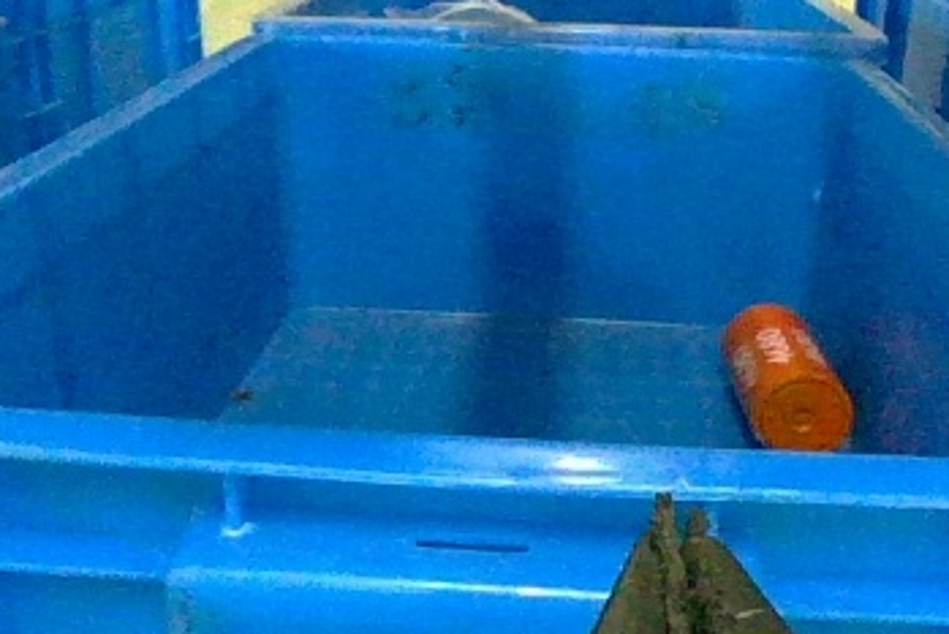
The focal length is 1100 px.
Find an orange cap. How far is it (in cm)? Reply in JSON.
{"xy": [792, 398], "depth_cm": 48.6}
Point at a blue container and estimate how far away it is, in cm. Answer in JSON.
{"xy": [188, 502], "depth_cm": 19.6}
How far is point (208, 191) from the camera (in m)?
0.48
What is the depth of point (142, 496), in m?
0.20
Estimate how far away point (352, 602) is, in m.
0.19
